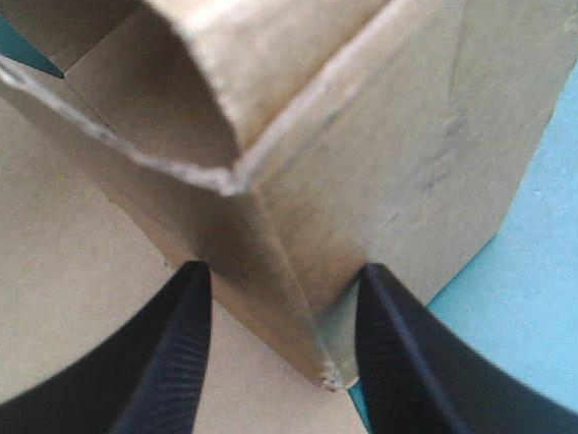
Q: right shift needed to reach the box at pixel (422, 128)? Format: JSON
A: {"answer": true}
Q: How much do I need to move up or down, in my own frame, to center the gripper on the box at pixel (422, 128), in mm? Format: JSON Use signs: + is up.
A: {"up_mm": 47}
